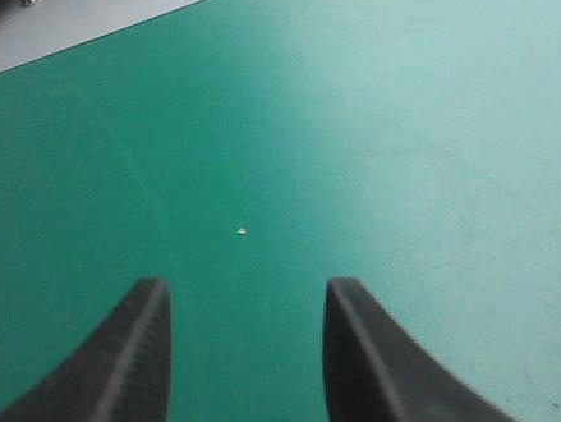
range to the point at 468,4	518 mm
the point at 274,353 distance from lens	420 mm
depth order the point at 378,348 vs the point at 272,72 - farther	The point at 272,72
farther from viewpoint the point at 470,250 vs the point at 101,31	The point at 101,31
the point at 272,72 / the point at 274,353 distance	244 mm
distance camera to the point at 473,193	437 mm
